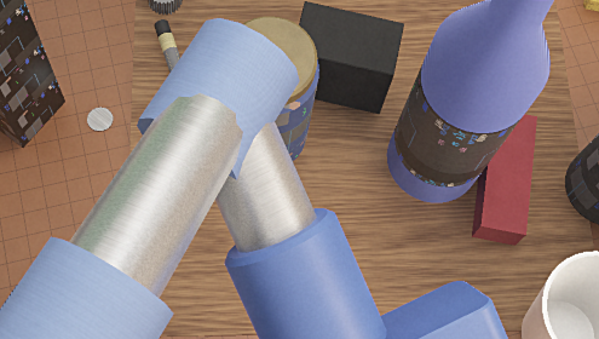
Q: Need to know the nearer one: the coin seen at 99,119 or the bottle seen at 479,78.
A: the bottle
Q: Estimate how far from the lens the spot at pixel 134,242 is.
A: ~363 mm
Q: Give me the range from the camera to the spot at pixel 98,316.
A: ~329 mm
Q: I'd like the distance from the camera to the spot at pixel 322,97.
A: ~774 mm
